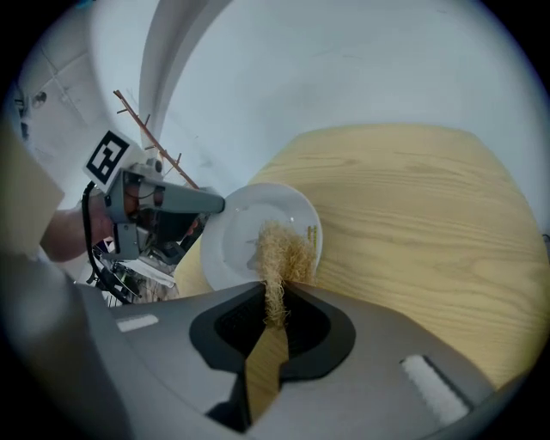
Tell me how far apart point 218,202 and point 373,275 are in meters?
0.194

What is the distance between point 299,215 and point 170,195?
0.490 ft

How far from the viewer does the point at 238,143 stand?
0.645 m

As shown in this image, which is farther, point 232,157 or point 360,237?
point 232,157

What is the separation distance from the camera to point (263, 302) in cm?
9.0

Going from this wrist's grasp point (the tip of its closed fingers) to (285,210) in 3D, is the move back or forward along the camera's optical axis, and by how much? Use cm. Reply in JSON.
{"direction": "forward", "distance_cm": 5.1}

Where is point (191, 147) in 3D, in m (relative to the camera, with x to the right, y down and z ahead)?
(-0.711, -0.588, 0.882)

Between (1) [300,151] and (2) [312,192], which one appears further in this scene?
(1) [300,151]

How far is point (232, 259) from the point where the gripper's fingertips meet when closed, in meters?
0.074

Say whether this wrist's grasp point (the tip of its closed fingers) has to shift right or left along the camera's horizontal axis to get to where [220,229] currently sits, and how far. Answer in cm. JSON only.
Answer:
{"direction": "left", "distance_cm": 7.1}

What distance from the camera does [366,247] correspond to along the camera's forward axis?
0.117m

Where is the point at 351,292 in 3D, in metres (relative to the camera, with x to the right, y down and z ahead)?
(0.068, 0.068, 0.100)

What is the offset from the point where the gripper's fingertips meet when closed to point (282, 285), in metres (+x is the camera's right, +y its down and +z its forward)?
(0.011, 0.000, -0.012)

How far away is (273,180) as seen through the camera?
11.53 inches

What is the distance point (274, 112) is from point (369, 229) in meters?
0.515

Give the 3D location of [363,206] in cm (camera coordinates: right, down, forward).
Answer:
(11.0, -1.5, 14.6)

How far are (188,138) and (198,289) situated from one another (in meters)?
1.109

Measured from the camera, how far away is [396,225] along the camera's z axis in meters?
0.111

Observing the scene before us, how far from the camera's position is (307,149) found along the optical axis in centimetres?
31.7

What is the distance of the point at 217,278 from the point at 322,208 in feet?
0.553

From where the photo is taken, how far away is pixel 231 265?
0.513 feet

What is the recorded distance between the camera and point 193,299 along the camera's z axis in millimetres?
62

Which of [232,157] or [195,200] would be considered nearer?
[195,200]

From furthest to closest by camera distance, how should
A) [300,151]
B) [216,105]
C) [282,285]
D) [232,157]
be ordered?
[232,157] → [216,105] → [300,151] → [282,285]

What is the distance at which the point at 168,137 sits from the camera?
0.903 m

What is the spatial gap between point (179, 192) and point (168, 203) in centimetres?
1.7

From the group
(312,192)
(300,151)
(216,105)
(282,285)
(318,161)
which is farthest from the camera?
(216,105)
